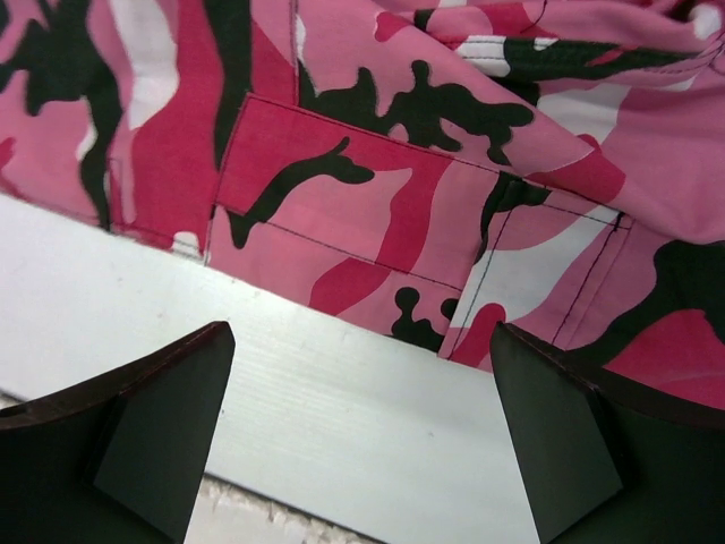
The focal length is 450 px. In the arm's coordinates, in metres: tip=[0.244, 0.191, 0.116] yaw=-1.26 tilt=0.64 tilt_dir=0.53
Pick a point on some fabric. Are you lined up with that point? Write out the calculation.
Fabric: pixel (432, 170)
Where the gripper would land if lowered vertically: (392, 264)
Offset right in the picture ≈ 0.021 m
Offset up in the picture ≈ 0.051 m
Picture right, in the arm's axes = (cos(yaw), sin(yaw)) = (cos(-1.26), sin(-1.26)) = (0.306, -0.952)
Picture up, in the arm's axes = (-sin(yaw), cos(yaw)) = (0.952, 0.306)
Move = offset right × picture right + offset up × picture up = 0.021 × (0.306, -0.952) + 0.051 × (0.952, 0.306) = (0.055, -0.004) m
Target = tip + move = (0.244, 0.191) + (0.055, -0.004) = (0.299, 0.187) m
Distance to move = √(0.055² + (-0.004)²) = 0.055 m
Lined up (within 0.02 m)? 0.055 ≥ 0.02, so no
